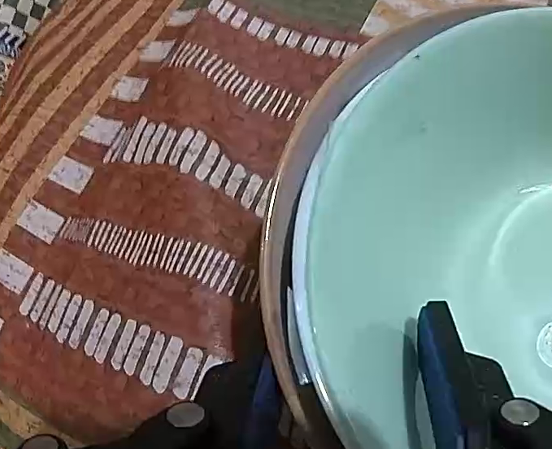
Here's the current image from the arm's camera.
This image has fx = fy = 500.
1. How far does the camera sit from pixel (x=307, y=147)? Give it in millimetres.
113
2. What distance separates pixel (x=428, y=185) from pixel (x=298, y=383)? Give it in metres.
0.065
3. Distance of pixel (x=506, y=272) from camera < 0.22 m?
Yep.
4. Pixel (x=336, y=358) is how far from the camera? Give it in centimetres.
9.6
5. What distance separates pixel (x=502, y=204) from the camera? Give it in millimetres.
141
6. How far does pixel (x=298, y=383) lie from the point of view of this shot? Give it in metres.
0.094
